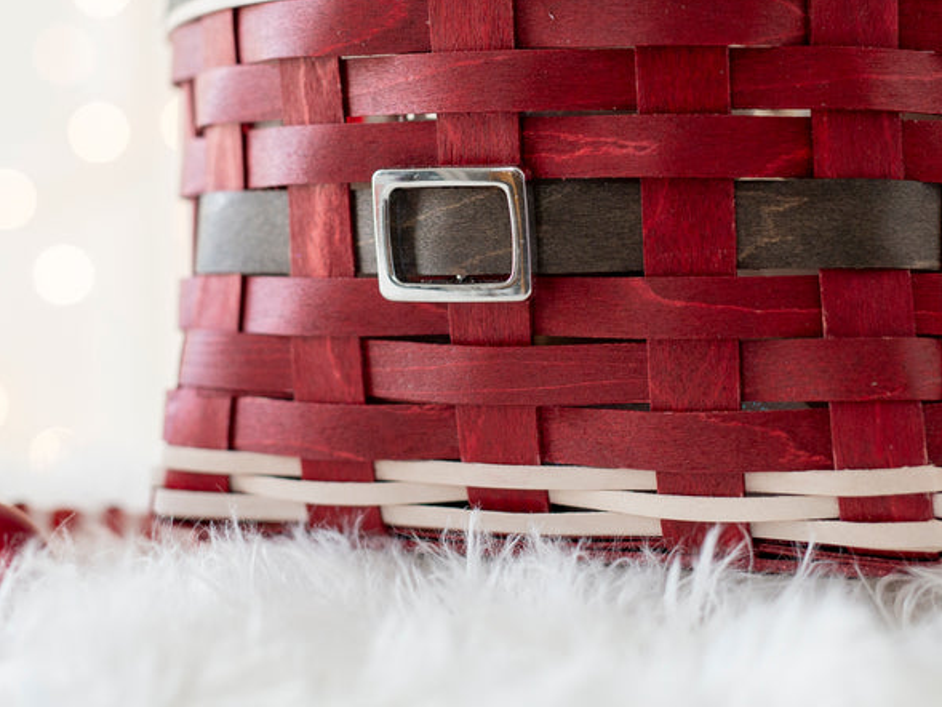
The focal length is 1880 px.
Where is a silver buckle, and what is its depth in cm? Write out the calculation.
Location: (453, 285)
Opposite edges: (373, 216), (531, 251)
Size in pixels = √((531 − 373)² + (251 − 216)²) = 162 px
True size ≈ 3.9 cm
Depth = focal length × true size / size in pixels = 1880 × 3.9 / 162 = 45.3 cm
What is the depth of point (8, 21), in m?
0.812
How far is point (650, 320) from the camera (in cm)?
44.5
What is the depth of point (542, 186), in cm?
45.0
